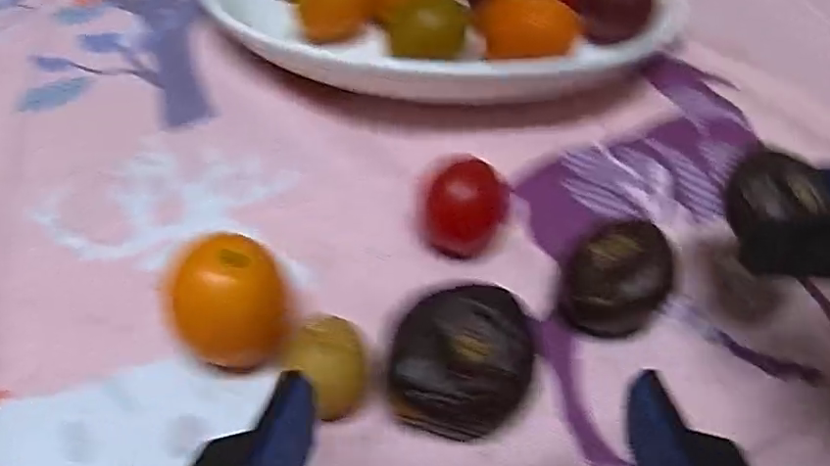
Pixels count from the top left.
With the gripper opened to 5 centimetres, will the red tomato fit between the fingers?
Yes
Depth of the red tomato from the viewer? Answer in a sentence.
That's 18.8 centimetres.
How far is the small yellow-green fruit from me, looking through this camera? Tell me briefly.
About 14.8 centimetres.
